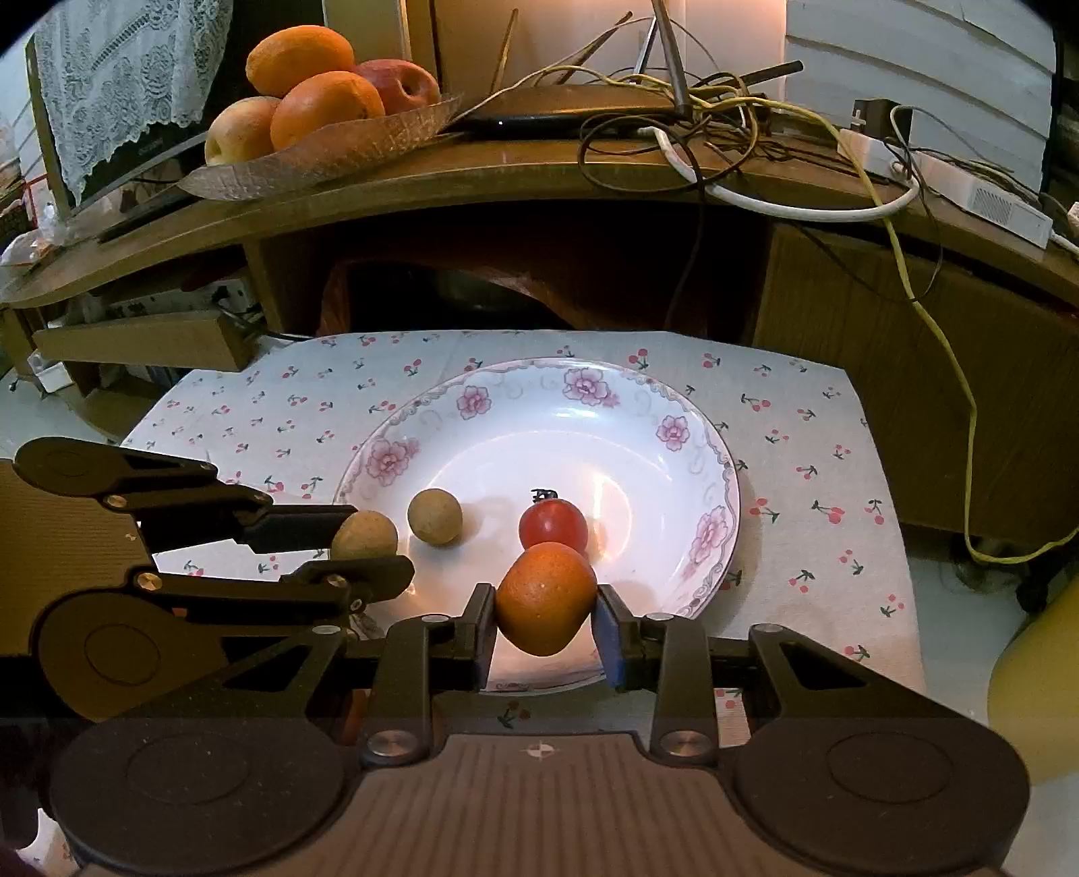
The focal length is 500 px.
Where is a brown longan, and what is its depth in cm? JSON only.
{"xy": [435, 517], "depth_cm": 21.8}
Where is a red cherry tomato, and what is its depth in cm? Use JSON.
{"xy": [553, 525], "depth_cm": 20.1}
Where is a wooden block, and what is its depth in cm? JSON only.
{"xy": [142, 341], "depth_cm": 39.6}
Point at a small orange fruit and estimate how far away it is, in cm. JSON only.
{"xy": [545, 598], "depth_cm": 12.7}
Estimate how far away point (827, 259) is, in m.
0.254
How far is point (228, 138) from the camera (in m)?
0.252
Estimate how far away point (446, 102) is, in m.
0.272
